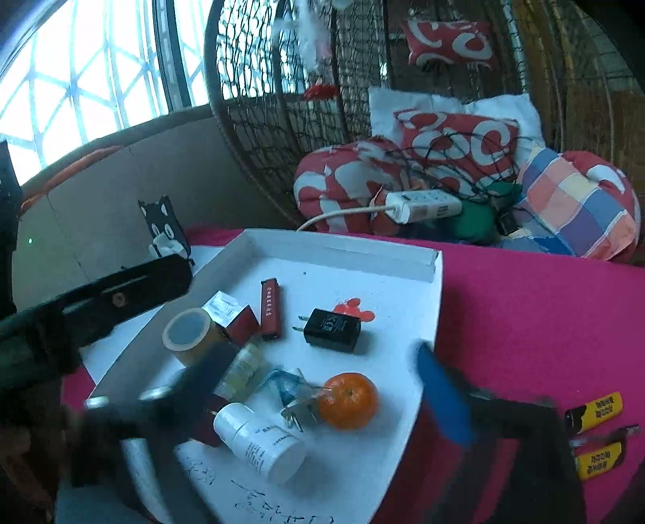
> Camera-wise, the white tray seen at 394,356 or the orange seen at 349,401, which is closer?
the orange
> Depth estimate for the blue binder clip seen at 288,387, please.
about 155 millimetres
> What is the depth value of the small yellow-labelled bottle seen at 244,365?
about 187 millimetres
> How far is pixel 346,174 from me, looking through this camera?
about 360 millimetres
